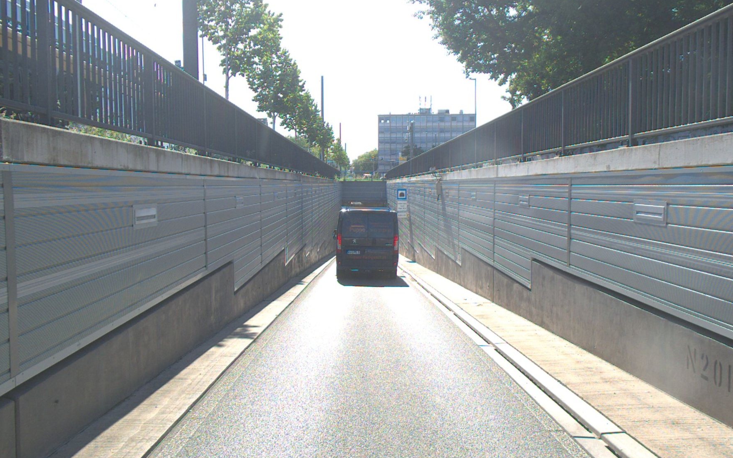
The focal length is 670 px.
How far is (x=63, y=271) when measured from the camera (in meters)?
4.53

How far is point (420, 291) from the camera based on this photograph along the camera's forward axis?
17520mm

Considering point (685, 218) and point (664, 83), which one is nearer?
point (685, 218)

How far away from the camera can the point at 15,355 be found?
3876 mm

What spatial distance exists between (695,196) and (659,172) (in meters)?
0.74

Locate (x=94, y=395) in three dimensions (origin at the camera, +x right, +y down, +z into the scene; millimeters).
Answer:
(-2017, 1178, 4992)

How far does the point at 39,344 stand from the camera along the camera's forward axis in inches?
166

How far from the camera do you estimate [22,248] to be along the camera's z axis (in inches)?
157

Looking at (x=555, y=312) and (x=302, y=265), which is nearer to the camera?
(x=555, y=312)

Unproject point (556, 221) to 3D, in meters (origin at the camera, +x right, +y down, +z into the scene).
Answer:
(2.75, -0.11, 9.64)

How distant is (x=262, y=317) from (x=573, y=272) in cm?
531

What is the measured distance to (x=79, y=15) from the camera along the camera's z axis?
17.5 ft

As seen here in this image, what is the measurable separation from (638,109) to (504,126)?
6835 millimetres

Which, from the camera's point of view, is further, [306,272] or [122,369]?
[306,272]

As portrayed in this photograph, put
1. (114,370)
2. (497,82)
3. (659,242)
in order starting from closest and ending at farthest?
(114,370)
(659,242)
(497,82)

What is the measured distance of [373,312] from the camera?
41.4 feet

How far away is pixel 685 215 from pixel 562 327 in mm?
3948

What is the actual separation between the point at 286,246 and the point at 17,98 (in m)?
14.3

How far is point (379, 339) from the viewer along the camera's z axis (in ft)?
31.1

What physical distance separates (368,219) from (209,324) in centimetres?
1230

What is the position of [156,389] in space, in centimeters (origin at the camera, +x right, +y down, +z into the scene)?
(-193, 141, 619)

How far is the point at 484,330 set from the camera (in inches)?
407

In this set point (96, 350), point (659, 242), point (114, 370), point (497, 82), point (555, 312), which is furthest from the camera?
point (497, 82)
